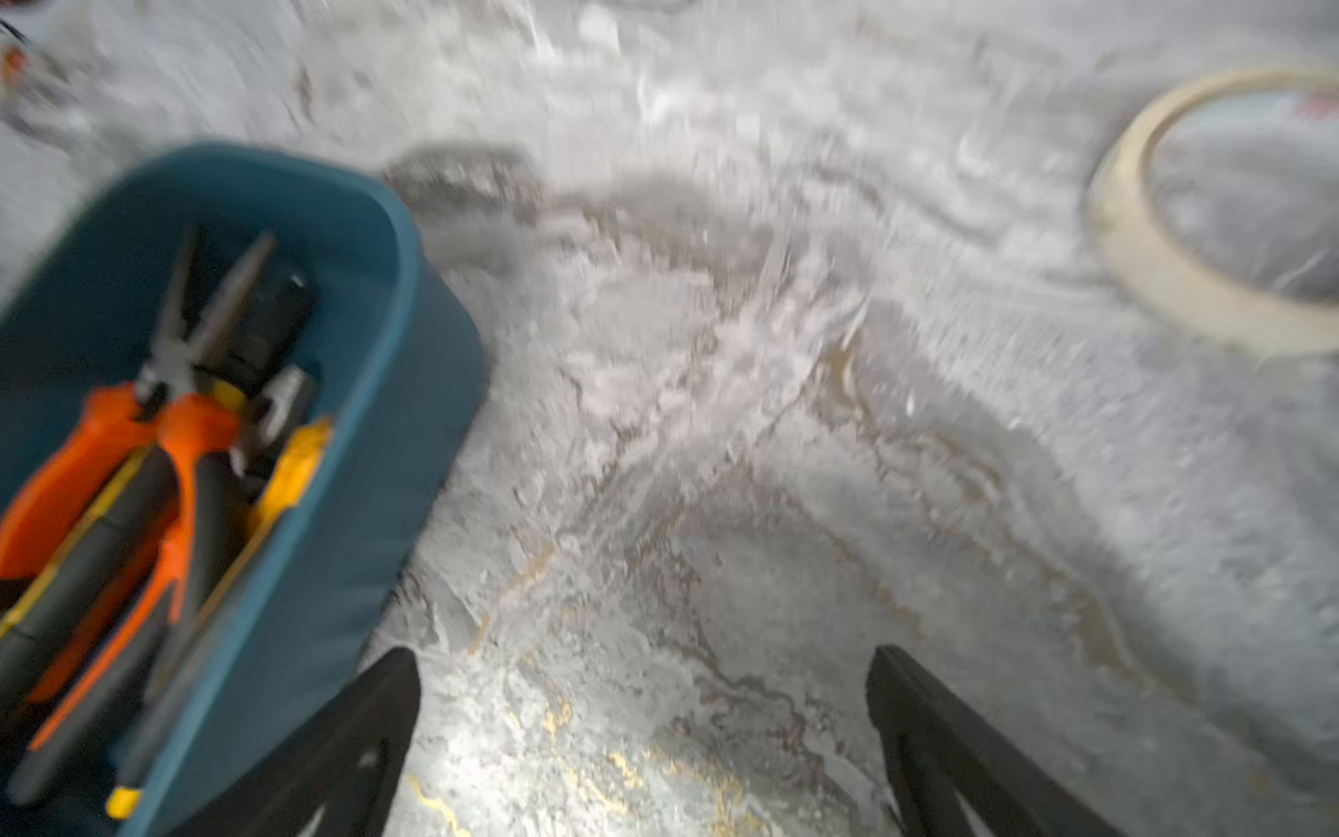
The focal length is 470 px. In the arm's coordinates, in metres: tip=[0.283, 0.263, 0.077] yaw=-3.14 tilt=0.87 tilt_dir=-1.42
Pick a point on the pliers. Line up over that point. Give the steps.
Pliers: at (169, 425)
Spot straight below the gripper: (683, 656)
Gap right in the image ≈ -0.189 m
Gap up in the image ≈ 0.070 m
Image right, in the arm's axes = (cos(yaw), sin(yaw)) = (cos(-3.14), sin(-3.14)) = (-1.000, -0.002)
Image up, in the arm's axes = (-sin(yaw), cos(yaw)) = (0.002, -1.000)
Move = gap right × image right + gap up × image up = -0.189 × (-1.000, -0.002) + 0.070 × (0.002, -1.000) = (0.189, -0.070) m
Goal = tip + move = (0.283, 0.263) + (0.189, -0.070) = (0.472, 0.193) m
Distance to move = √(0.189² + (-0.070)²) = 0.202 m
Lined up to begin with (within 0.02 m)? 0.202 ≥ 0.02, so no
